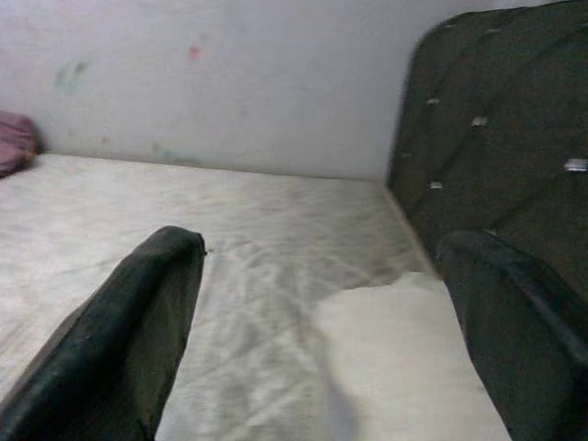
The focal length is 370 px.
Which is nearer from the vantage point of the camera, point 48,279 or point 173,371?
point 173,371

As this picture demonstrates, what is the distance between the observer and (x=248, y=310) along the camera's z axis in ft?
2.31

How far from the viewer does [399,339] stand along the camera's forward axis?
0.45 meters

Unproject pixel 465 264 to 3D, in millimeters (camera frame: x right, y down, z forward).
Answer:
(41, 11, 89)

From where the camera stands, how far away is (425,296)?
53.5cm

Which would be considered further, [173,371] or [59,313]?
[59,313]

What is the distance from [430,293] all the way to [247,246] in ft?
1.55

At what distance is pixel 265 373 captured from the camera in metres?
0.59

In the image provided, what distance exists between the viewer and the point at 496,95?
2.213 feet

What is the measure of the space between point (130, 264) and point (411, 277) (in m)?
0.56

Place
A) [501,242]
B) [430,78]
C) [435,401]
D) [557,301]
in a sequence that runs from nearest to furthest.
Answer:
[557,301]
[501,242]
[435,401]
[430,78]

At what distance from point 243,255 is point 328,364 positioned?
449mm

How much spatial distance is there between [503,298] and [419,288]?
507 millimetres

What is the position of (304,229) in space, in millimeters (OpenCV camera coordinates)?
(27, 34, 993)

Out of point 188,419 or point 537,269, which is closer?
point 537,269

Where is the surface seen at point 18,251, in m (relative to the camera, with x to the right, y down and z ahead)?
(-0.596, 0.075, 0.810)

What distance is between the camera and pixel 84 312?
2.44 inches

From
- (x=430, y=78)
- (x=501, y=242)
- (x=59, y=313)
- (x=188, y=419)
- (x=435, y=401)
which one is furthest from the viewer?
(x=430, y=78)

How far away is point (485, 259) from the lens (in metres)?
0.08

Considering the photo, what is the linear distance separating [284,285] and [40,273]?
19.28 inches

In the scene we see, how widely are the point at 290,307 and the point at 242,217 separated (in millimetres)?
374

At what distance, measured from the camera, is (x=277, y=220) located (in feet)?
3.38

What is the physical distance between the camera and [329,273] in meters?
0.83
